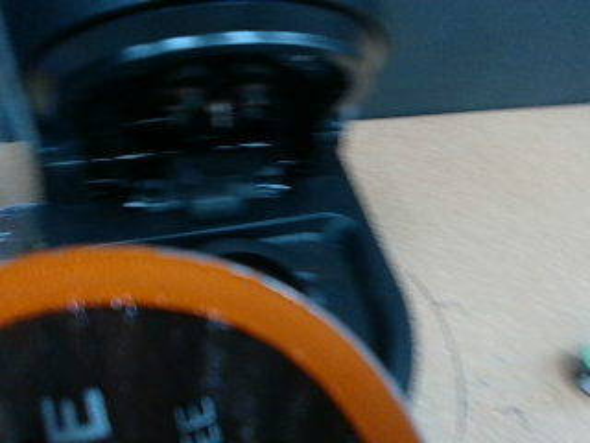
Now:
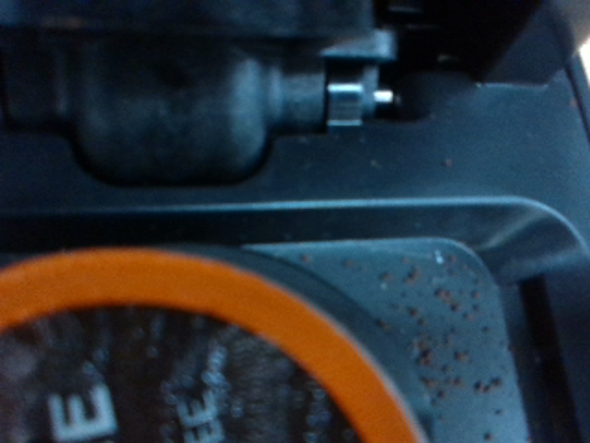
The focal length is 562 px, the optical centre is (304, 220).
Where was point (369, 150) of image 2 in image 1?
[276, 204]
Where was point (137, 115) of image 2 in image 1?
[201, 202]
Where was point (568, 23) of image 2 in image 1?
[332, 155]
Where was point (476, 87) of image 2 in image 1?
[311, 179]
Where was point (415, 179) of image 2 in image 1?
[294, 212]
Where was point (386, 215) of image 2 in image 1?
[286, 225]
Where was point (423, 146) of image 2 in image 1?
[295, 201]
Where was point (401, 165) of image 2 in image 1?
[288, 208]
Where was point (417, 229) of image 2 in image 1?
[298, 230]
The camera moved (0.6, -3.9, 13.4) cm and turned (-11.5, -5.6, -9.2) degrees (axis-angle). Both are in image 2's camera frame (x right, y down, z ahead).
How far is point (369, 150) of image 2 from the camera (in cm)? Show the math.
Same point in image 1: (276, 204)
Lens distortion: small
With the camera's turn undone = (276, 204) rotated by (11.5, 5.6, 9.2) degrees = (343, 89)
Parallax in y = 89 - 150 = -61 px
Pixels from centre = 89 - 220 = -131 px
Depth = (focal length · move down - pixels from centre · move ahead) / parallax = (562 · (-3.9) - (-131) · 13.4) / (-61) = (-2191.8 - (-1755.4)) / (-61) = -436.4 / (-61) = 7.2 cm
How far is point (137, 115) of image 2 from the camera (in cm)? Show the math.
Same point in image 1: (201, 202)
Lens distortion: small
With the camera's turn undone = (201, 202) rotated by (11.5, 5.6, 9.2) degrees = (268, 76)
Parallax in x = 268 - 137 = 131 px
Pixels from centre = 268 - 304 = -36 px
Depth = (focal length · move right - pixels from centre · move ahead) / parallax = (562 · 0.6 - (-36) · 13.4) / 131 = (337.2 - (-482.4)) / 131 = 819.6 / 131 = 6.3 cm
